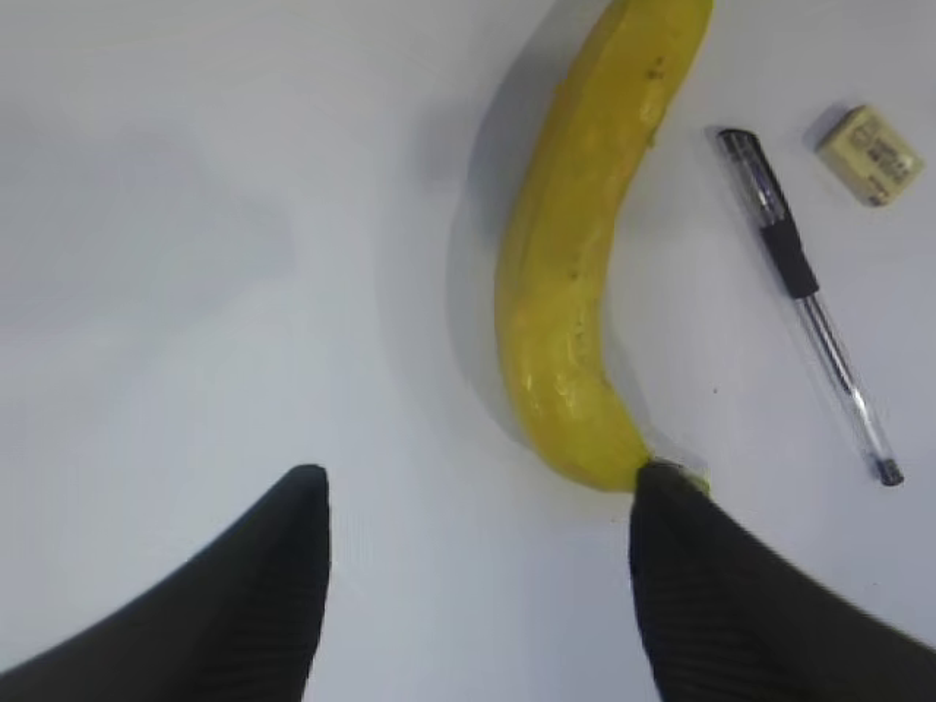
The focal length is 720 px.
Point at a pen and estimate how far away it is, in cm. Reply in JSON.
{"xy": [765, 201], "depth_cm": 26.4}
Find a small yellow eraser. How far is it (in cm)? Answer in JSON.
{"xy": [863, 149], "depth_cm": 26.3}
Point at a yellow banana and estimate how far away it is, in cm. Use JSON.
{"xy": [632, 65], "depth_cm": 22.8}
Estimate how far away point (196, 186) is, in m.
0.25
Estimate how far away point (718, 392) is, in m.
0.27
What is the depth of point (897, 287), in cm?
28.0
